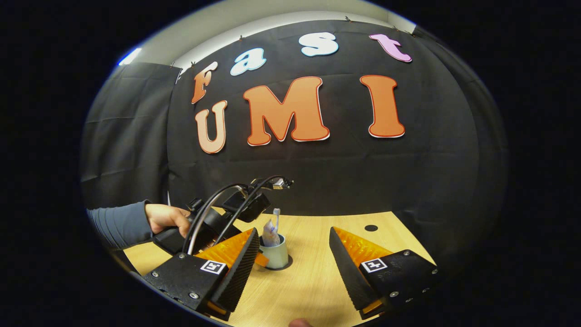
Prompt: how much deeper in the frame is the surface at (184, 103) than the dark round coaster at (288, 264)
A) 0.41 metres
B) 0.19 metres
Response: A) 0.41 metres

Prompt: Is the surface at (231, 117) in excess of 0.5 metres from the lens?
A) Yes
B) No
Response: A) Yes

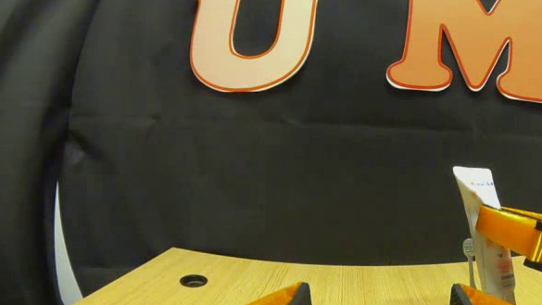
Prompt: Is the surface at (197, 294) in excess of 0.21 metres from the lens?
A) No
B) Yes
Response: B) Yes

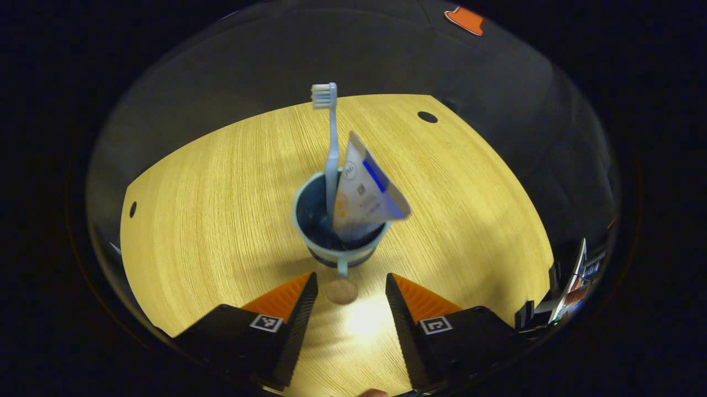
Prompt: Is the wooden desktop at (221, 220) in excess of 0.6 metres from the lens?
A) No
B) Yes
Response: A) No

